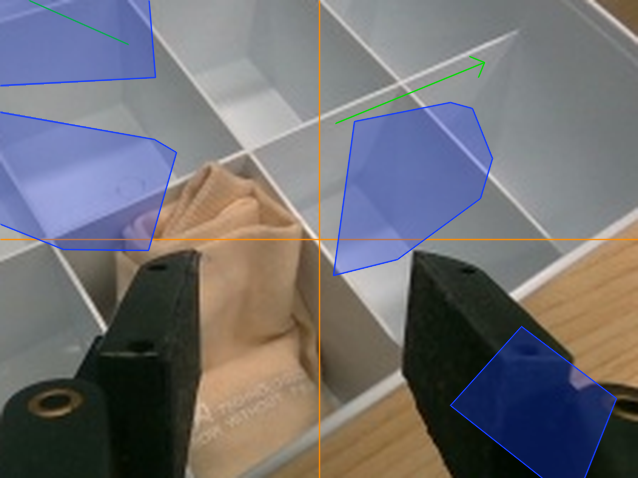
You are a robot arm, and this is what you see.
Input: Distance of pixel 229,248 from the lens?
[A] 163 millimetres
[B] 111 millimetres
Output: A
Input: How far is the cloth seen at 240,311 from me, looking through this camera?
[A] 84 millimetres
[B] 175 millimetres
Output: B
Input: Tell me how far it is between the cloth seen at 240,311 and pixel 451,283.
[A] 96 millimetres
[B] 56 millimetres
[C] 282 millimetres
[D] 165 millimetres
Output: A
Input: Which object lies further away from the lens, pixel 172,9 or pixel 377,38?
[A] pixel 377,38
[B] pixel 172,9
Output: A
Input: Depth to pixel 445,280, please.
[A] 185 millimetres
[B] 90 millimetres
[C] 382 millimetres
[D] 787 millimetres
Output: B
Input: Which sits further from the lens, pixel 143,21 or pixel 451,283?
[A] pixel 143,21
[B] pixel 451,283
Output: A
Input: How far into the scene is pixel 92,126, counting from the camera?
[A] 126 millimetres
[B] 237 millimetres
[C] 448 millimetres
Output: B
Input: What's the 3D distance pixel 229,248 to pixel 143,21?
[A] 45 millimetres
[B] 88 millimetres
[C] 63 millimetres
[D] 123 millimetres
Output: B
